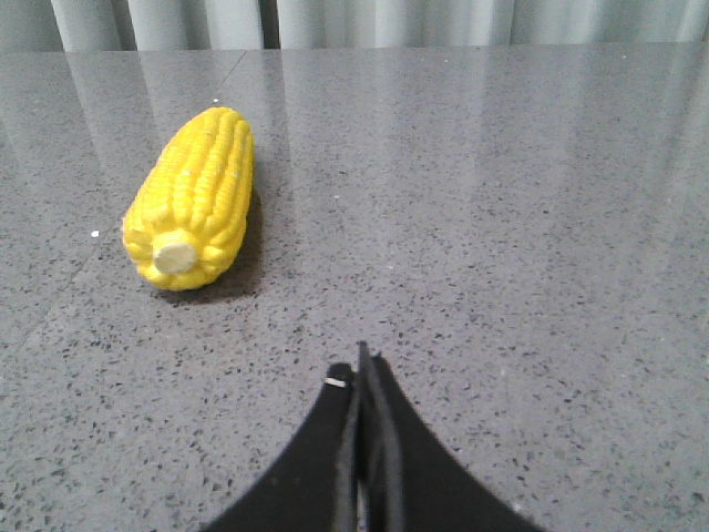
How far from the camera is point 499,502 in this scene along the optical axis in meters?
0.066

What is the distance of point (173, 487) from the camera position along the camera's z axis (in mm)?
164

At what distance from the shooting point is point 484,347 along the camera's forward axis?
0.695 feet

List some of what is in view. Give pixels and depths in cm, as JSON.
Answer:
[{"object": "corn", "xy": [191, 197], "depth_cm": 22.5}]

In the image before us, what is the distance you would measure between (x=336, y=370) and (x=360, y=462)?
0.021 m

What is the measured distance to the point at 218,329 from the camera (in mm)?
224

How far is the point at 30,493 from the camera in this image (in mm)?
163

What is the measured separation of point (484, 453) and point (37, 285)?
0.209 metres

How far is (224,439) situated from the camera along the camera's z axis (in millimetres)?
178

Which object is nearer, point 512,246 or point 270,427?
point 270,427

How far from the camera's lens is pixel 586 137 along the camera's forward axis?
1.298ft

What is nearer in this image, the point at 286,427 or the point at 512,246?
the point at 286,427

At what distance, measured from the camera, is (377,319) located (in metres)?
0.227

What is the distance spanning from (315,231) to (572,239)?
5.19 inches

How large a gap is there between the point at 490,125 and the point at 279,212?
200mm

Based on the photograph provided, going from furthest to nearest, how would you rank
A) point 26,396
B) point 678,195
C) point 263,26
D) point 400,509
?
point 263,26 → point 678,195 → point 26,396 → point 400,509

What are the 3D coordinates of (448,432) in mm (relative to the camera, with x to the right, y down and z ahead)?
(32, 58, 178)

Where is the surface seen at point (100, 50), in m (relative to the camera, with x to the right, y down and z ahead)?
(-0.308, -0.249, 0.676)
